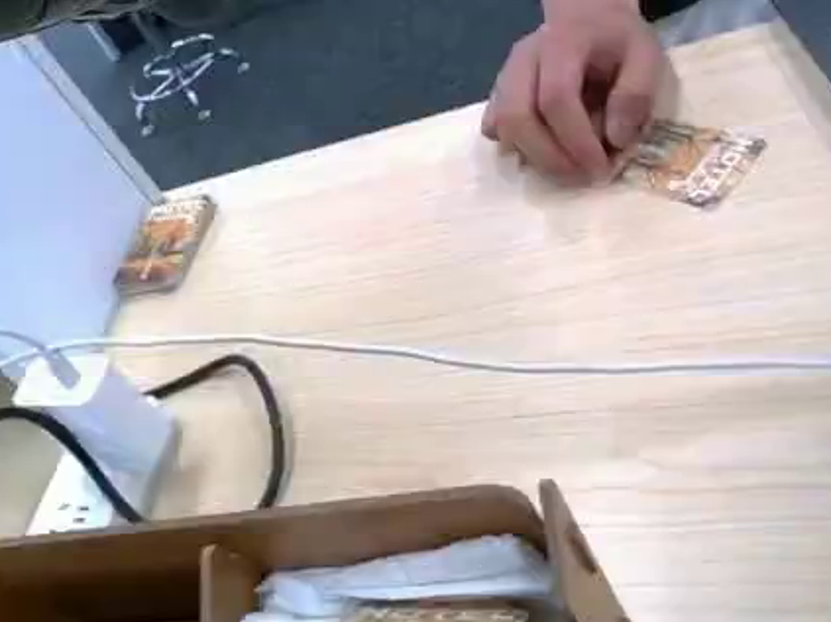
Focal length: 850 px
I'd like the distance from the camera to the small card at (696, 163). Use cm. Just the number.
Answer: 41.9
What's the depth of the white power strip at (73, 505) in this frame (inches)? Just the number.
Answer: 16.5
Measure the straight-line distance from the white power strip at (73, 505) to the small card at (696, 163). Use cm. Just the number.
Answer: 35.5
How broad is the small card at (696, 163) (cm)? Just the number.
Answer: 6.0
